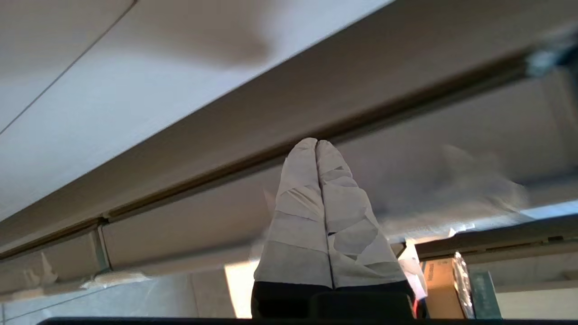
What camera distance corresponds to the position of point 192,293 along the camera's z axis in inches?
51.10

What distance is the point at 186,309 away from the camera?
1.25 metres

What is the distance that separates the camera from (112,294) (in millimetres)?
1042

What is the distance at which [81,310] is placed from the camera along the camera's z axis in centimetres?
95.5

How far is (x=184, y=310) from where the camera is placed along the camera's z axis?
4.057 ft
